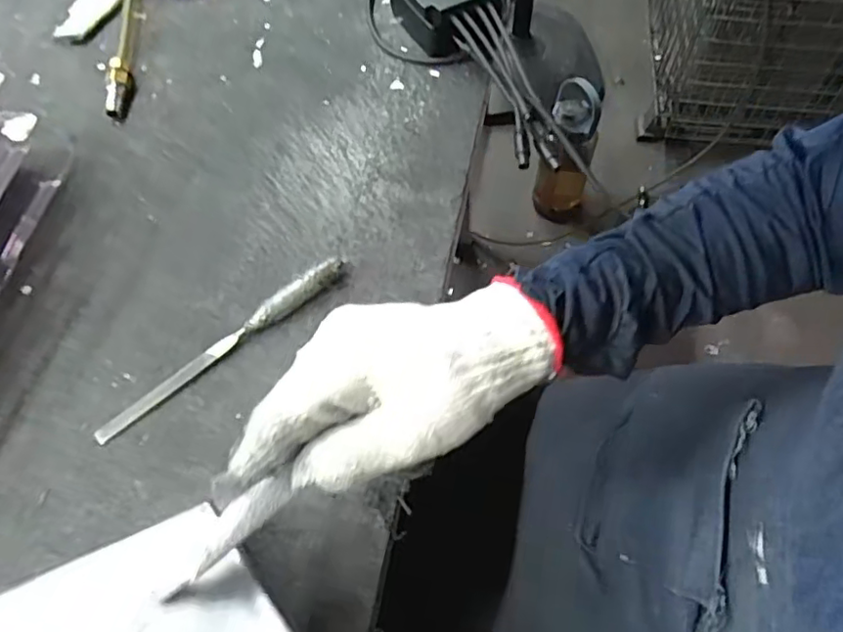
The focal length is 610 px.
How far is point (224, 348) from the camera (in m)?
0.38
